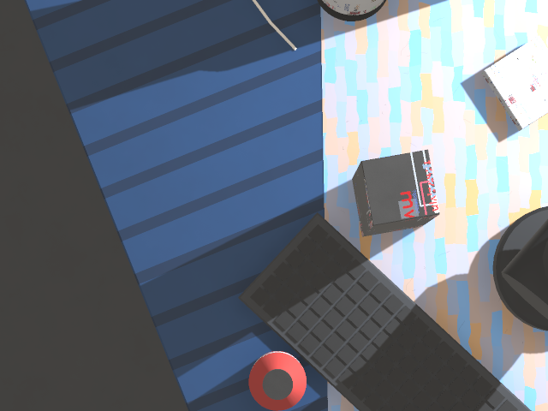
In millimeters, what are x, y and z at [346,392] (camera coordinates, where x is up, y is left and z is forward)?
(-207, -80, 1921)

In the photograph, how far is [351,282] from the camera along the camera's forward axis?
192.7 cm

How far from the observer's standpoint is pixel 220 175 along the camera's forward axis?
6.405ft

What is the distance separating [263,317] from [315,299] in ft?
0.201

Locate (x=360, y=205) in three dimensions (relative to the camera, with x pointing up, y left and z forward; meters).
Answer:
(0.000, -0.094, 1.871)

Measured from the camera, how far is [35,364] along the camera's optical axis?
100.43 inches

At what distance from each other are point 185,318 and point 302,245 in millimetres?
155

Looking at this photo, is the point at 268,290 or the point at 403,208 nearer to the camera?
the point at 403,208

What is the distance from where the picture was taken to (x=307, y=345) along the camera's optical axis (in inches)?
75.66

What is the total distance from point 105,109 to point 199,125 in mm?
108

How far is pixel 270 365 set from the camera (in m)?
1.770

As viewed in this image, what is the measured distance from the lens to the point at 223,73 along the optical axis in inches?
77.18

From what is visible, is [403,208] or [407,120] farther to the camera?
[407,120]

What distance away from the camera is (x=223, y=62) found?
6.435 feet

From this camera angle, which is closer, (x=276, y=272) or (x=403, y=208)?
(x=403, y=208)

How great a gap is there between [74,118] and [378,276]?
0.385m

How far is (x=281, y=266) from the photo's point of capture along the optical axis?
6.325ft

